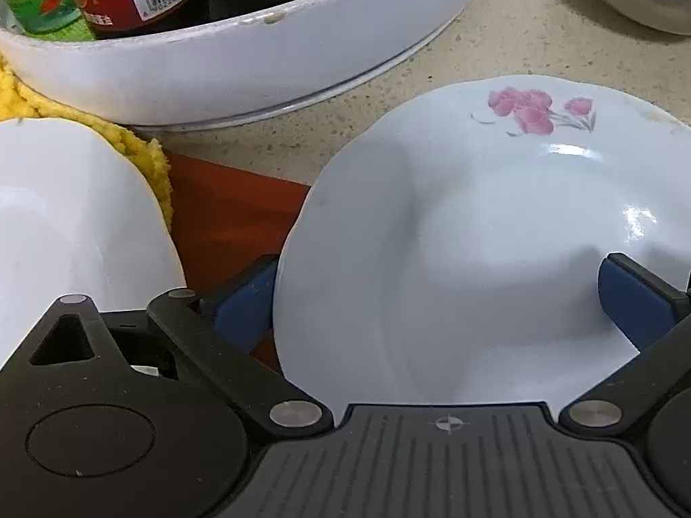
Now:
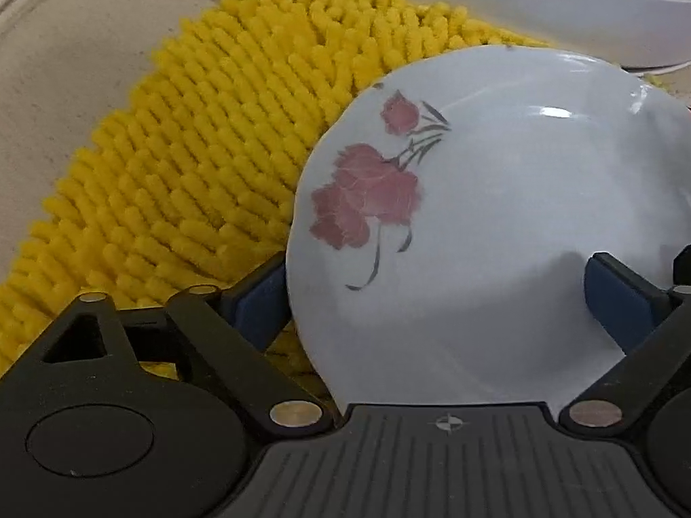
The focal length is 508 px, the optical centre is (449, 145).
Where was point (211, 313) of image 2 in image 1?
on the gripper
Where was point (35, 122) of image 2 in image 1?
out of view
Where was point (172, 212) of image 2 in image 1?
out of view
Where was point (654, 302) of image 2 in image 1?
on the gripper
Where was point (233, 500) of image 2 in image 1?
on the gripper
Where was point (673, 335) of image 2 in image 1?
on the gripper
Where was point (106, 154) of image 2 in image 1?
out of view
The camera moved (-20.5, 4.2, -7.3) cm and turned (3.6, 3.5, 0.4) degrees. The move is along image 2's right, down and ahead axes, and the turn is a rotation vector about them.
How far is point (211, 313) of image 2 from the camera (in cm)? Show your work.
Match in image 1: it moves with the camera, so can't triangulate
Depth: about 8.6 cm
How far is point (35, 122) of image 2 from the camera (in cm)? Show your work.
Match in image 1: out of view, so can't triangulate
Depth: about 18.8 cm
